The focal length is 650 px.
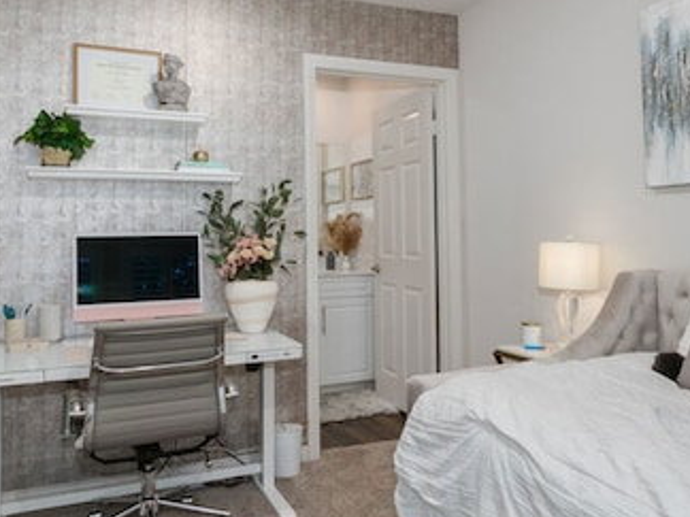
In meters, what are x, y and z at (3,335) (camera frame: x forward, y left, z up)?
(2.99, 1.54, -0.34)

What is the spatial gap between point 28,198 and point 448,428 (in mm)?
2247

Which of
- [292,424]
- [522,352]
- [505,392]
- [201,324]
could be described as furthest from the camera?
[292,424]

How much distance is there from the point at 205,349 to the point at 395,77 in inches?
80.8

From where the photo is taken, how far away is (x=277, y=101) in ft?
11.3

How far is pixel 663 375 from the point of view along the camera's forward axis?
2073 millimetres

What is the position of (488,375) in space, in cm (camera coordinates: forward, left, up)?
(195, -43, -34)

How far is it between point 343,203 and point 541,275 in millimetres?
2998

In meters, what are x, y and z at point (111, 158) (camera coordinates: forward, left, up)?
(3.13, 1.12, 0.49)

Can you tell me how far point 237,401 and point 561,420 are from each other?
7.17ft

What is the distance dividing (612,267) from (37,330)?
8.49ft

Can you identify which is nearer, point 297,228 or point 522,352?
point 522,352

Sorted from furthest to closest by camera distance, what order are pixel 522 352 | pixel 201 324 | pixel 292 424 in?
pixel 292 424
pixel 522 352
pixel 201 324

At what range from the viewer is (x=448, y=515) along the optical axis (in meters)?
1.78

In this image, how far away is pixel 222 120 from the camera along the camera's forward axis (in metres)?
3.34

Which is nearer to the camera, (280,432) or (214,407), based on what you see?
(214,407)

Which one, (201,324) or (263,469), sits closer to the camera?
(201,324)

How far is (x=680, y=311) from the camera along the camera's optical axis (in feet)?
7.80

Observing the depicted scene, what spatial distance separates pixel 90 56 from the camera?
3.06 m

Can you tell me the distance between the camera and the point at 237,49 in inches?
132

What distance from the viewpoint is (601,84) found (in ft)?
9.35

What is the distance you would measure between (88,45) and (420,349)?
102 inches

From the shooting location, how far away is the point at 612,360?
2.19 meters
